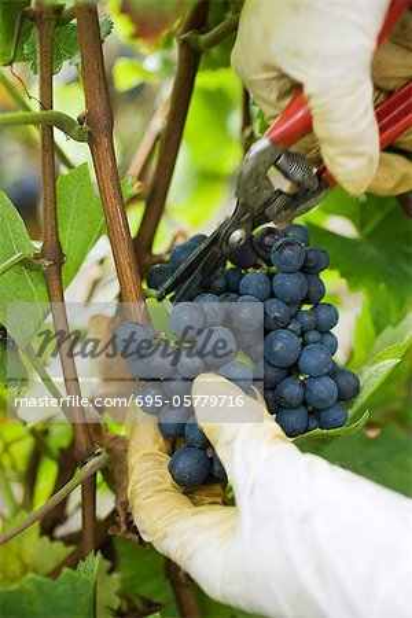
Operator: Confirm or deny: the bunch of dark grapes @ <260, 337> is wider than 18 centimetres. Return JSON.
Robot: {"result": false}
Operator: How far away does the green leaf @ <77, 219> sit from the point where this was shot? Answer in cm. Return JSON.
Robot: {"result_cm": 60.2}
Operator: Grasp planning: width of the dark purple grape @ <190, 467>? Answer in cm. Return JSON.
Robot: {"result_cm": 1.6}
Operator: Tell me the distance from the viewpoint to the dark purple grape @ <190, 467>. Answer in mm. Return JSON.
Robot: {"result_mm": 529}
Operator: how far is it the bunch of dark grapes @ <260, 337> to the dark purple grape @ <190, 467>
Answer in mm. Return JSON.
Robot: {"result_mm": 61}
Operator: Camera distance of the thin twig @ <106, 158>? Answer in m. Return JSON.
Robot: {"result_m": 0.550}
